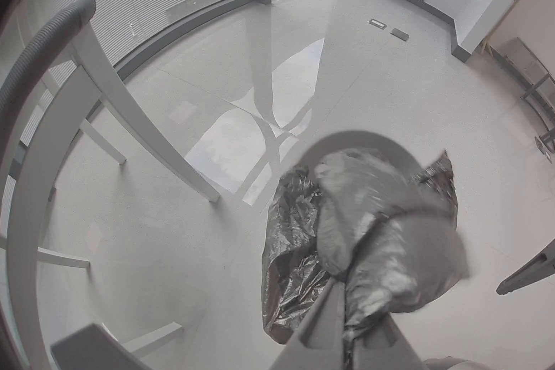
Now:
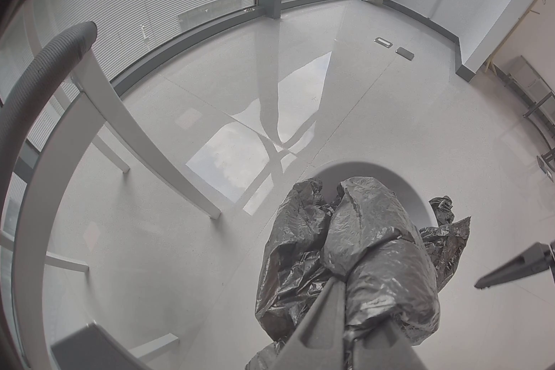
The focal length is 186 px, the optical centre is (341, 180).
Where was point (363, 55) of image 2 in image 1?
[357, 37]
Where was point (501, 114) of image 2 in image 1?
[498, 95]
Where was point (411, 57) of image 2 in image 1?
[406, 38]
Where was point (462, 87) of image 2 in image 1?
[459, 67]
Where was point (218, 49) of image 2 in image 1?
[210, 37]
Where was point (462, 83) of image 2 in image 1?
[458, 64]
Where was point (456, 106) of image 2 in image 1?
[453, 86]
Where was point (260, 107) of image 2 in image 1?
[254, 91]
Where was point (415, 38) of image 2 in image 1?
[410, 20]
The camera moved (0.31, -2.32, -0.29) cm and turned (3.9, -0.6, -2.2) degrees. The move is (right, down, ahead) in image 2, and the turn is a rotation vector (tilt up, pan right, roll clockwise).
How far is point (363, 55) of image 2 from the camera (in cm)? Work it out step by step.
Match in image 1: (357, 37)
Lens distortion: too large to triangulate
Depth ≈ 91.0 cm
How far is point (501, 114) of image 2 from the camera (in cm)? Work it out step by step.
Match in image 1: (498, 95)
Lens distortion: too large to triangulate
Depth ≈ 113.8 cm
